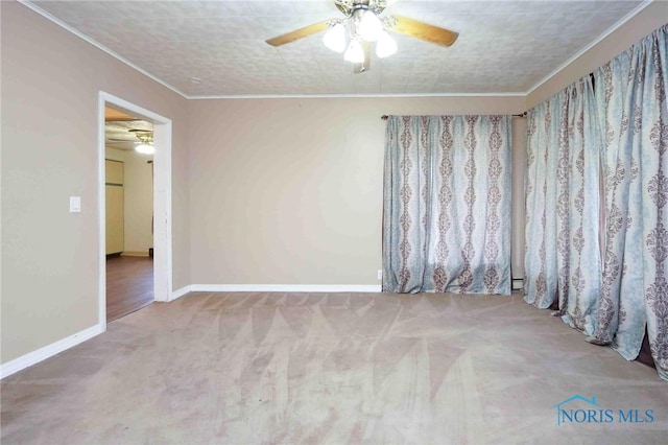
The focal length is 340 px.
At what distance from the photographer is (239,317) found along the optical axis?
135 inches

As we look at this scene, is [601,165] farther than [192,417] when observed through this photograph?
Yes

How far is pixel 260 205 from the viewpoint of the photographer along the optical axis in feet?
14.4

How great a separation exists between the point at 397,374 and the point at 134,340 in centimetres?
219

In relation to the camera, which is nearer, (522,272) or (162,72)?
(162,72)

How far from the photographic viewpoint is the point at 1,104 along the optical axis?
7.15 feet

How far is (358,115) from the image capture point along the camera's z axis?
170 inches

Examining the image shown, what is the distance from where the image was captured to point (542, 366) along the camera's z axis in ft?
7.76

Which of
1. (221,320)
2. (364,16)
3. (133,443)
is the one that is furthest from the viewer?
(221,320)

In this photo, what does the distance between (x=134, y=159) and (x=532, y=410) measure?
338 inches

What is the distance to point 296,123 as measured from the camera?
434cm

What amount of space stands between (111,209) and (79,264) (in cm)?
532

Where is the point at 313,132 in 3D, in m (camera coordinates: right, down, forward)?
(-0.26, -1.17, 4.34)

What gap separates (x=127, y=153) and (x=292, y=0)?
703 cm

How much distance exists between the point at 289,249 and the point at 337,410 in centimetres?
269

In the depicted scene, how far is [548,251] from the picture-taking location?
355 centimetres

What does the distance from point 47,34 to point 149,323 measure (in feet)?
8.21

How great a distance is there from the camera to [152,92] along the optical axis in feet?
12.0

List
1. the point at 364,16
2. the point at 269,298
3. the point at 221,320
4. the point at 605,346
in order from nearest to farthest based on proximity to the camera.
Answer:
1. the point at 364,16
2. the point at 605,346
3. the point at 221,320
4. the point at 269,298

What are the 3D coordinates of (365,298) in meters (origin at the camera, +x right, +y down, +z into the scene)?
(0.39, 0.92, 4.08)

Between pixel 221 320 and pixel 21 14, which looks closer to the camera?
pixel 21 14

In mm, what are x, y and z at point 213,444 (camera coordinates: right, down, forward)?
(-575, 1058, 1603)

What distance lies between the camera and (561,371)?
2289 mm
